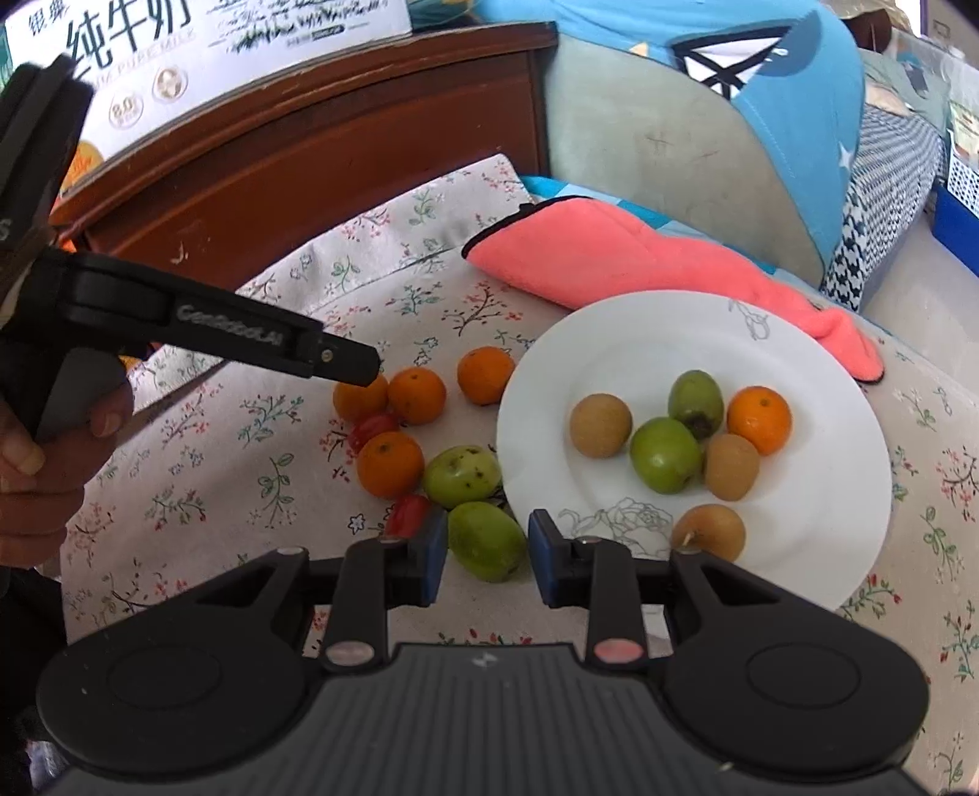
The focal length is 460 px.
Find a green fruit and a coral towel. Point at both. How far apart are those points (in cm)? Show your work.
Green fruit: pixel (486, 540), depth ~ 17.0 cm
Coral towel: pixel (587, 257), depth ~ 28.2 cm
Difference across the image ~ 16.5 cm
Depth difference = 28.2 - 17.0 = 11.2 cm
Distance = sqrt(difference across the image**2 + depth difference**2) = sqrt(16.5**2 + 11.2**2) = 19.9 cm
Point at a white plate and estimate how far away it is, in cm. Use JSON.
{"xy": [814, 520], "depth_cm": 16.6}
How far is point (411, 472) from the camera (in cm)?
20.2
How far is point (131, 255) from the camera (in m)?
0.260
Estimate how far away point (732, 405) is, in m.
0.190
